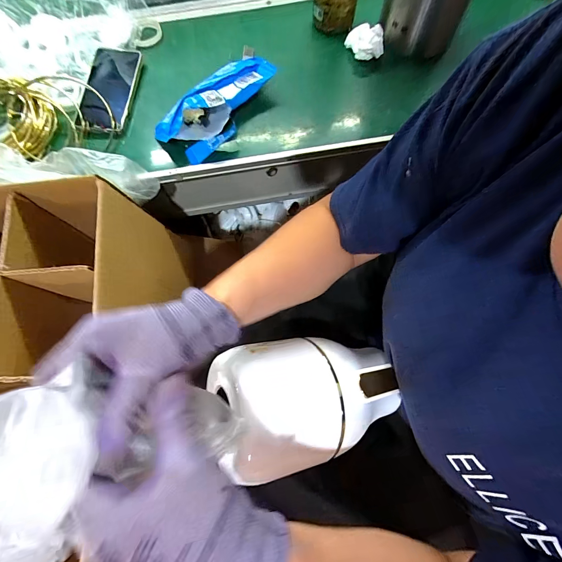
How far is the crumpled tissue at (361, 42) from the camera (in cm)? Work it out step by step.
Opposite edges: (344, 42), (383, 42)
Actual size ≈ 6.5 cm
Apparent size = 383 - 344 = 39 px
Focal length ≈ 300 px
Distance = focal length * actual size / apparent size = 300 * 6.5 / 39 = 50.0 cm
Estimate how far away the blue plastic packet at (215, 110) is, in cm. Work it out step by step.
Opposite edges: (273, 64), (185, 153)
Actual size ≈ 19.3 cm
Apparent size = sqrt((273 - 185)^2 + (153 - 64)^2) = 125 px
Distance = focal length * actual size / apparent size = 300 * 19.3 / 125 = 46.3 cm
